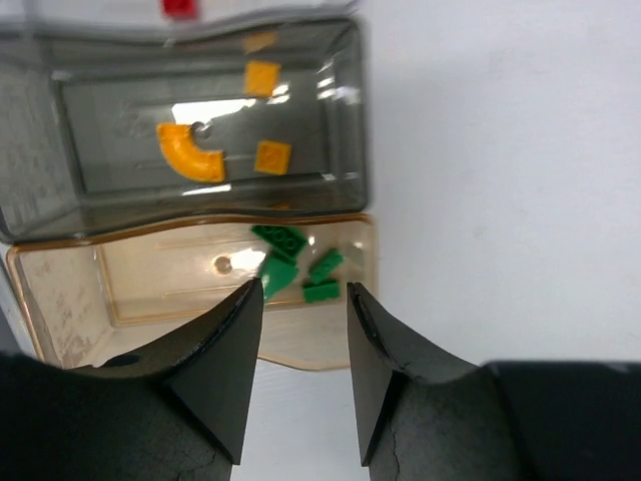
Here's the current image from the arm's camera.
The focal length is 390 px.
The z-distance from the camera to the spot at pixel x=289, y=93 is 21.9 centimeters.
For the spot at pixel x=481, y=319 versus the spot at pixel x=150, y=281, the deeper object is the spot at pixel x=481, y=319.
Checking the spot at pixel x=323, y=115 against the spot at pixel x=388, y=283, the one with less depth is the spot at pixel x=323, y=115.
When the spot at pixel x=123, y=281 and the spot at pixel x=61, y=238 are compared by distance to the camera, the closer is the spot at pixel x=61, y=238.
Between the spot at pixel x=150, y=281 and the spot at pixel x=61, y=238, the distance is 7.9 centimeters.
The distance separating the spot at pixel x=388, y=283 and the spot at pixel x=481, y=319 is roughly 7.7 centimeters.
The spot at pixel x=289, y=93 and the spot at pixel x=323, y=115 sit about 2.2 centimeters from each other.
